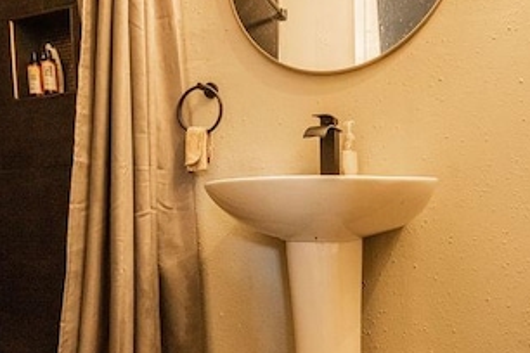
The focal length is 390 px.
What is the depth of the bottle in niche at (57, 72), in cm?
145.3
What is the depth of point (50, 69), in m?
1.434
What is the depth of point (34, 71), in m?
1.444
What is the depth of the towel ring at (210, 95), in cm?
120.7
